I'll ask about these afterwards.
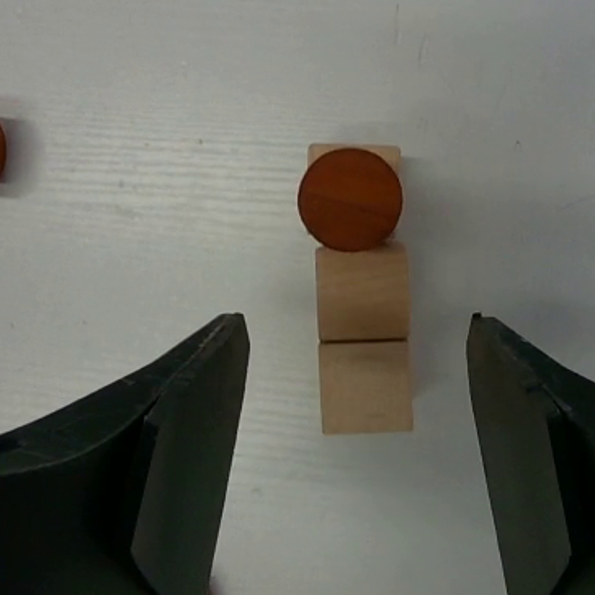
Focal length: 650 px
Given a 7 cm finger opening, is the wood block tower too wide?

no

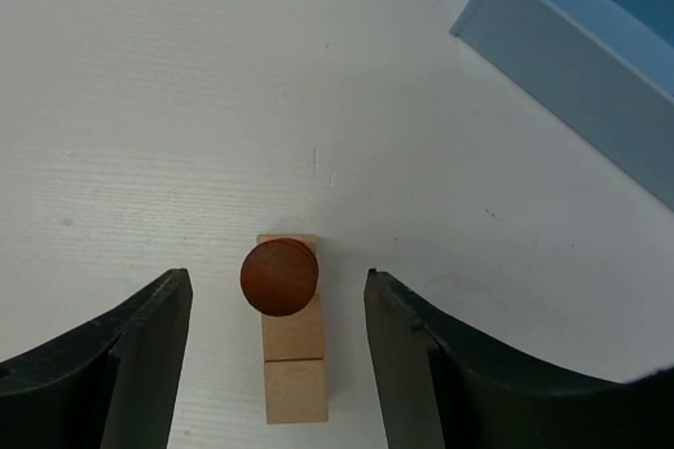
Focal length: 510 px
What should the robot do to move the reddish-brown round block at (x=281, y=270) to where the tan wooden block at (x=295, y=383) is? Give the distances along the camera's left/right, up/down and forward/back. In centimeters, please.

right: 0.7 cm, down: 6.0 cm, forward: 5.2 cm

